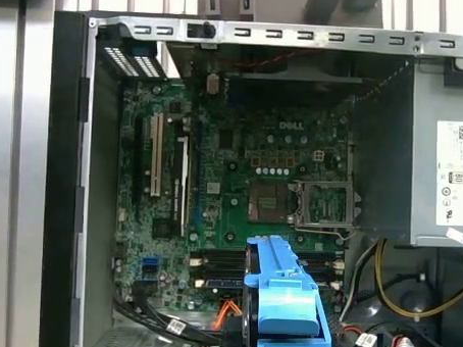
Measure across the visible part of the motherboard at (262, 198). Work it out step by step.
Real span ≈ 24.5 cm
Edges: (118, 192), (355, 203)
Span in the image = sqrt((355 - 118)^2 + (203 - 192)^2) = 237 px
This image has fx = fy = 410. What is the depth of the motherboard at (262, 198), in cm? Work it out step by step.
Depth = focal length * real span / span in the image = 410 * 24.5 / 237 = 42.4 cm
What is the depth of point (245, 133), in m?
0.43
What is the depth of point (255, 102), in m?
0.41
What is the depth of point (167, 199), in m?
0.43
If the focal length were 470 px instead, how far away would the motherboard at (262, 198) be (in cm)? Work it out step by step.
Depth = focal length * real span / span in the image = 470 * 24.5 / 237 = 48.6 cm
